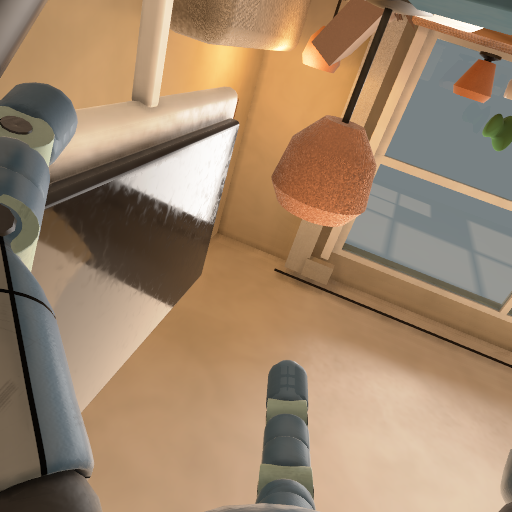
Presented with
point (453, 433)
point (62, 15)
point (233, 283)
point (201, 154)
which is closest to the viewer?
point (201, 154)

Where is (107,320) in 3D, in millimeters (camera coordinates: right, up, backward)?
(-289, -126, -772)

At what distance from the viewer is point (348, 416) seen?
2.39m

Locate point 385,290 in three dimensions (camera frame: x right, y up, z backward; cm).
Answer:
(118.0, -31.4, -361.2)

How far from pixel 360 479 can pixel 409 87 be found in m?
2.46

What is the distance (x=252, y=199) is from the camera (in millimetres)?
3607

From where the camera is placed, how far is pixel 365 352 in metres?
2.94

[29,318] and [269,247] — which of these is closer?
[29,318]

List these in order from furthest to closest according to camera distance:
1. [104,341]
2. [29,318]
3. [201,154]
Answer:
[201,154]
[104,341]
[29,318]

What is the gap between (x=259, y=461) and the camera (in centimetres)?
198.6

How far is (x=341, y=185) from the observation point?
0.91m

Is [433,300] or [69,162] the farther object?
[433,300]

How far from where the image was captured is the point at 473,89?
223.4cm

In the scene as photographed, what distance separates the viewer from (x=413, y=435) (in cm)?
240.3

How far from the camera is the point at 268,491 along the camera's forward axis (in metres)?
0.12

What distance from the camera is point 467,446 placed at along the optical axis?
8.033 ft

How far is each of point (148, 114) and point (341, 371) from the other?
238.2 cm

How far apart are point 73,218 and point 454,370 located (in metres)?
3.23

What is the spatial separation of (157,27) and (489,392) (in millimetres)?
3297

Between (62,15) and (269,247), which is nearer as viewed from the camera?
(62,15)

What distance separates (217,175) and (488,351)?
10.871 feet

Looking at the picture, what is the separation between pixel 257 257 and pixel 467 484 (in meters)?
2.26

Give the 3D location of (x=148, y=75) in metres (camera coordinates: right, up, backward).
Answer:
(-0.184, 0.309, -0.679)
